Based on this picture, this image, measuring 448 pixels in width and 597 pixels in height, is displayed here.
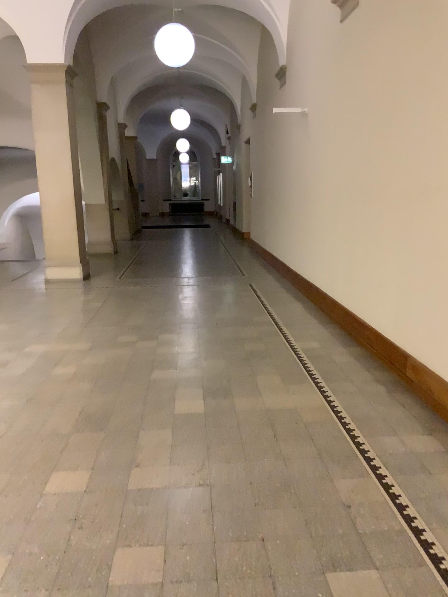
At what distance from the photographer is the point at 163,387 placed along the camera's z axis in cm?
361

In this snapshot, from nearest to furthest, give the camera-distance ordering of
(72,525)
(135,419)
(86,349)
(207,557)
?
(207,557), (72,525), (135,419), (86,349)

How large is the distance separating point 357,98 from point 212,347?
263cm

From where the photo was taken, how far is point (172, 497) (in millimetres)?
2326

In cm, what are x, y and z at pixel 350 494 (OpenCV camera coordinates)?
(59, 95, 232)

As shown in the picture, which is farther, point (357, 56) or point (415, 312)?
point (357, 56)

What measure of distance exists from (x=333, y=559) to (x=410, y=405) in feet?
5.02

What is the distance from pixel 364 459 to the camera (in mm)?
2611

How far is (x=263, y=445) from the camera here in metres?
2.78

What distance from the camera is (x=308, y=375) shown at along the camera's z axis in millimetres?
3781

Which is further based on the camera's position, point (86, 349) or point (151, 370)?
point (86, 349)

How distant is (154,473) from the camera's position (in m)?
2.52

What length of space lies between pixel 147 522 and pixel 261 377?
1766 mm

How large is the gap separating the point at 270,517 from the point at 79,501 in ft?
2.88

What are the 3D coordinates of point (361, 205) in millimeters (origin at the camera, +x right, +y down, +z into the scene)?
(1253, -784, 4500)

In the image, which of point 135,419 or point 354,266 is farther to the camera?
point 354,266

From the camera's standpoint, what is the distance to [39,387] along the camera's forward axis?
3.60 meters

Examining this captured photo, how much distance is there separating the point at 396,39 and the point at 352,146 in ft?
3.80

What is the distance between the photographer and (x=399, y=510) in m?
2.20

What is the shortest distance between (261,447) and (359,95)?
3312 millimetres

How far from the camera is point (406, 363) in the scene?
11.5ft

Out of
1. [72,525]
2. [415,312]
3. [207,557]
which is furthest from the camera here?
[415,312]

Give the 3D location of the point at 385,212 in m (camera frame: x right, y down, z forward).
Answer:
(1.29, -0.63, 3.96)
